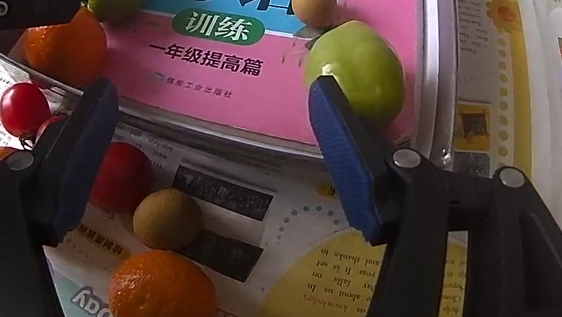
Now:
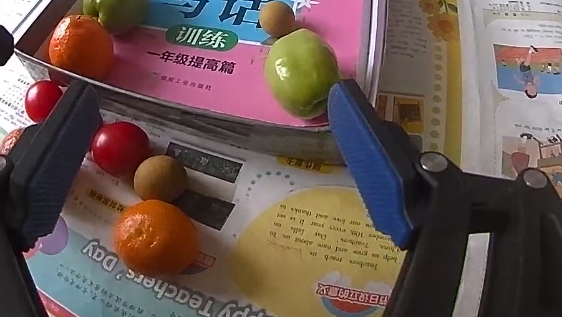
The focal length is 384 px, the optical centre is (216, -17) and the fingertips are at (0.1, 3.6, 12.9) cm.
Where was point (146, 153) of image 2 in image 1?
[149, 183]
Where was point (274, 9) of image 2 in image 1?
out of view
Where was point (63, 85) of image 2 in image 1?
[46, 87]
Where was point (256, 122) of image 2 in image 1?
[290, 141]
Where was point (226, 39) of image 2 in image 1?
[250, 28]
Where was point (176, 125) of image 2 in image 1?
[187, 144]
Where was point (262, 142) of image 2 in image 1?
[299, 167]
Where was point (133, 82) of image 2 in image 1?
[131, 86]
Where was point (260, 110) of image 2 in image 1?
[294, 125]
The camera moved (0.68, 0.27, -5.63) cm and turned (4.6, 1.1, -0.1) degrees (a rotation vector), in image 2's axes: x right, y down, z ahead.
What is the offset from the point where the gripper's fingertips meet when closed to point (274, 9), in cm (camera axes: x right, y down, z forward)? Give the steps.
Same point in image 1: out of view, so can't triangulate
Depth by eye ≈ 24.3 cm
Right of the camera = (x - centre x) · depth / focal length = (274 - 216) · 24.3 / 384 = 3.7 cm
Down from the camera = (y - centre y) · depth / focal length = (9 - (-17)) · 24.3 / 384 = 1.6 cm
Offset = (right, down, depth) - fingertips = (3.7, 1.6, 24.3) - (0.1, 3.6, 12.9) = (3.6, -2.0, 11.4) cm
Is that point where the fingertips would close? no
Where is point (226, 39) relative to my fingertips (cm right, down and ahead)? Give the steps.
Same point in image 1: (250, 28)
Lens distortion: small
Corrected for the turn = (250, 28) rotated by (-4.6, -1.1, 0.1) degrees = (243, 60)
Parallax in y = 60 - 39 = 21 px
Pixels from centre = 60 - (-17) = 77 px
Depth = (focal length · move down - pixels from centre · move ahead) / parallax = (384 · 0.27 - 77 · (-5.63)) / 21 = (103.68 - (-433.51)) / 21 = 537.19 / 21 = 25.6 cm
Right of the camera = (x - centre x) · depth / focal length = (226 - 216) · 25.6 / 384 = 0.7 cm
Down from the camera = (y - centre y) · depth / focal length = (39 - (-17)) · 25.6 / 384 = 3.7 cm
Offset = (right, down, depth) - fingertips = (0.7, 3.7, 25.6) - (0.1, 3.6, 12.9) = (0.6, 0.1, 12.7) cm
Is that point where the fingertips would close? no
